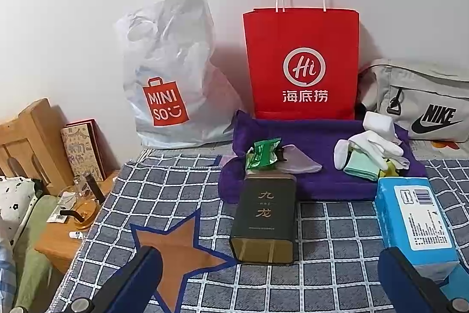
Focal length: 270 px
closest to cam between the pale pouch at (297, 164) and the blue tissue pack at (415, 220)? The blue tissue pack
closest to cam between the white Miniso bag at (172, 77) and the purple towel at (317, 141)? The white Miniso bag
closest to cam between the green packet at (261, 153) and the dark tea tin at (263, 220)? The dark tea tin
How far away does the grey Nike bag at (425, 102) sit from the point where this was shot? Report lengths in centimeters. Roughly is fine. 50 centimeters
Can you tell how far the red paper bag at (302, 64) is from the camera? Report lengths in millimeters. 496 millimeters
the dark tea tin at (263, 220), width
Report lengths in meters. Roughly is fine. 0.08 meters
